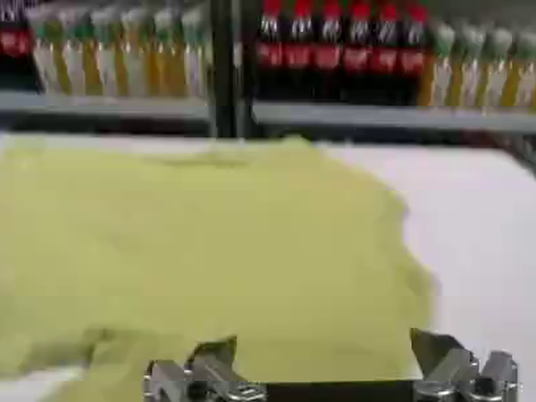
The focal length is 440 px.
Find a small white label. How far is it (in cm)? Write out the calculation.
Pixel: (106, 66)
Edges: (104, 49), (110, 96)
Size in pixels = sqrt((110 - 104)**2 + (96 - 49)**2) = 47 px
Physical size ~ 11.1 cm
Distance = focal length * physical size / size in pixels = 440 * 11.1 / 47 = 103.9 cm
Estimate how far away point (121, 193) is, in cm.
48.6
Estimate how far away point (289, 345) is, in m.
0.307
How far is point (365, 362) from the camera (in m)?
0.299
